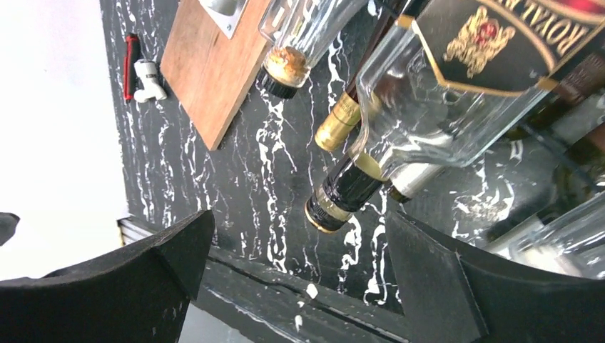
Measure how far the black label at pixel <456, 79> is from the gripper's fingertips. In m, please. Return JSON.
=> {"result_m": 0.089}
How far would my fingertips travel in a straight line to get to the cork at pixel <285, 68>? In m, please. Return JSON.
=> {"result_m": 0.096}
